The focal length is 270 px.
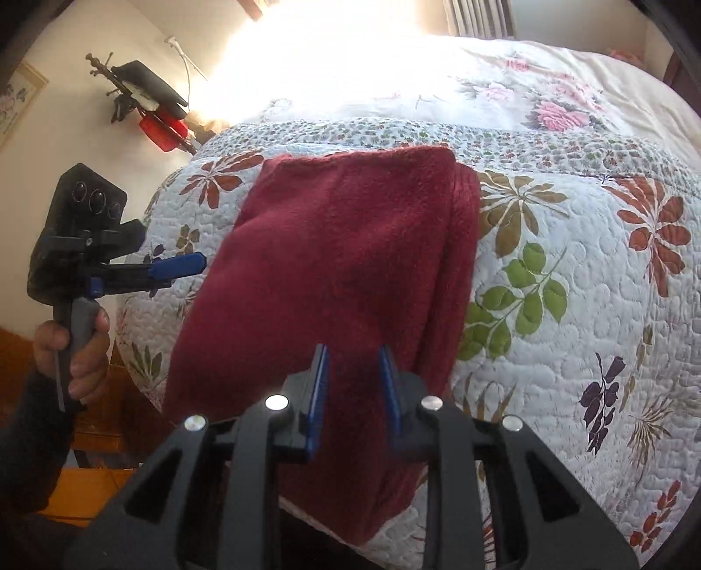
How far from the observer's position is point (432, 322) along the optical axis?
5.41 inches

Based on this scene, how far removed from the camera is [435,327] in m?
0.14

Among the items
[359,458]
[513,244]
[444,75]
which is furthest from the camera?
[444,75]

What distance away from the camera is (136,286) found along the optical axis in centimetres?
20.0

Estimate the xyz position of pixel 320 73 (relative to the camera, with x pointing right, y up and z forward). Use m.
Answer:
(-0.140, 0.940, 0.901)

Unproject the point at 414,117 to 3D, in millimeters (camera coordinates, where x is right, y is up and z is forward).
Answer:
(153, 420, 559)

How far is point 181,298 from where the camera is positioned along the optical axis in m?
0.33

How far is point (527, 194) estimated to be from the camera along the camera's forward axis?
186 mm

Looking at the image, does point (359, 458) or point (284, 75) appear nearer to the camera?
point (359, 458)

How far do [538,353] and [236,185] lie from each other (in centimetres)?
40.0

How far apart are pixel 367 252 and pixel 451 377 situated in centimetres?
9.9

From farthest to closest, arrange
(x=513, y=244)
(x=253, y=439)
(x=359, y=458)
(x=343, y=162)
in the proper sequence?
1. (x=343, y=162)
2. (x=513, y=244)
3. (x=359, y=458)
4. (x=253, y=439)

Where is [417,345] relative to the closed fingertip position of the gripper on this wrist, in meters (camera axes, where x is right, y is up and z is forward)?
(0.033, 0.007, 0.005)

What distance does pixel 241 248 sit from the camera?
8.33 inches

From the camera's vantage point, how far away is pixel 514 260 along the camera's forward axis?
0.17 m

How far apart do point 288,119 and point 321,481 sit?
101.0cm

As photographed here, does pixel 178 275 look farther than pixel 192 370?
Yes

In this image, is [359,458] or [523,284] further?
[523,284]

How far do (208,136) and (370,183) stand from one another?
264.0 cm

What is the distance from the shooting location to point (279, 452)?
0.07 metres

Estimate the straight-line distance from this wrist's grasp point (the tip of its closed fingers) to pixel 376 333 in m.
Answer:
0.02

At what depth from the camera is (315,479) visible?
12.7cm

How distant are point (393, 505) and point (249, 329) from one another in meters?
0.15

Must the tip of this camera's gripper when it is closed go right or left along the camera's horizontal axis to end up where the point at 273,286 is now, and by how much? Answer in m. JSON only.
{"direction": "left", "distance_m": 0.054}

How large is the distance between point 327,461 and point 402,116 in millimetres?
713

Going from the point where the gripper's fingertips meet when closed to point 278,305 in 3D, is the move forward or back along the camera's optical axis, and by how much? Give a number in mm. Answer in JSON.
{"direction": "forward", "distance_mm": 40}

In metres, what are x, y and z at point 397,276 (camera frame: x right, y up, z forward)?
(0.024, 0.006, 0.139)
